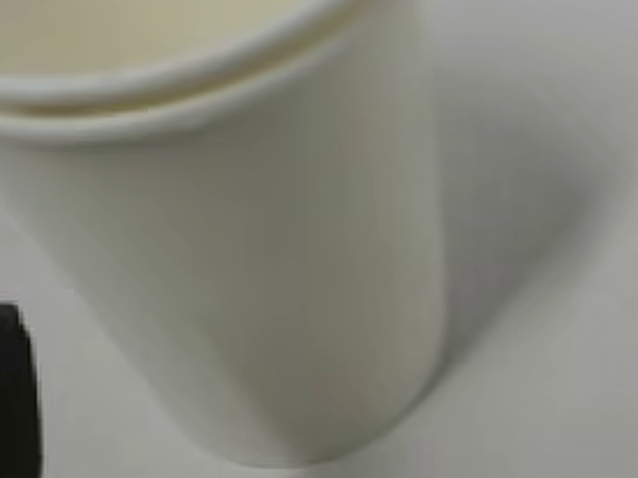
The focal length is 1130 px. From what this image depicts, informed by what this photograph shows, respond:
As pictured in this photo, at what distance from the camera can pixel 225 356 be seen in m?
0.167

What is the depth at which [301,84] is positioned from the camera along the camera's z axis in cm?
13.1

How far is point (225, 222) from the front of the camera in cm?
14.3

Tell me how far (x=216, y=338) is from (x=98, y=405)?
54mm

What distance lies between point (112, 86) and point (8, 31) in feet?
0.156

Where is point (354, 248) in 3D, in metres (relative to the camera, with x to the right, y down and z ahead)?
(0.005, 0.001, 0.158)

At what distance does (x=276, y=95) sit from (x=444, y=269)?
0.088 metres

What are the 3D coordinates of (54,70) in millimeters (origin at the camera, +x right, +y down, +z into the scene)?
(-39, -25, 169)

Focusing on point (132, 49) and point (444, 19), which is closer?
point (132, 49)

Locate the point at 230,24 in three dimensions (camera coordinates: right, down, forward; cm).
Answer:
(-1.5, -3.5, 18.3)

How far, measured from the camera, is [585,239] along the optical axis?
0.690ft

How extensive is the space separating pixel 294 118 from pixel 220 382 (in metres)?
0.055

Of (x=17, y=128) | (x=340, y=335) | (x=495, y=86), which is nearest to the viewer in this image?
(x=17, y=128)

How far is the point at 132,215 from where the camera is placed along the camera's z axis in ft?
0.463

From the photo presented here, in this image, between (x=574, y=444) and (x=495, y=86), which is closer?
(x=574, y=444)

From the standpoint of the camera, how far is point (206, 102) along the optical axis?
4.95 inches

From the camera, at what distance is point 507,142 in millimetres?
231

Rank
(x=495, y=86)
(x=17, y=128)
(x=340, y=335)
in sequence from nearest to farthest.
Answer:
1. (x=17, y=128)
2. (x=340, y=335)
3. (x=495, y=86)

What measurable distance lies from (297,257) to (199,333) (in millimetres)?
21

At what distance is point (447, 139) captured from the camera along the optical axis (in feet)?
0.771

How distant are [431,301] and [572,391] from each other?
0.092 feet

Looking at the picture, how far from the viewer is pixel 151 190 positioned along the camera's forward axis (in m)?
0.136

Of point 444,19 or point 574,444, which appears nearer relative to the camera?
point 574,444
